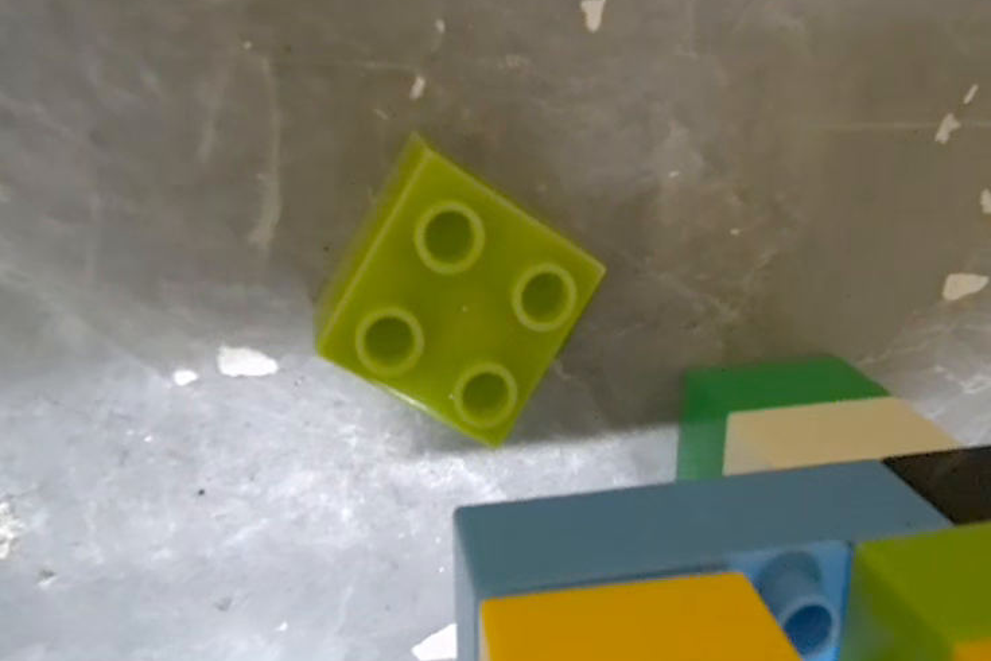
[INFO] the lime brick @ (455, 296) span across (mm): 33
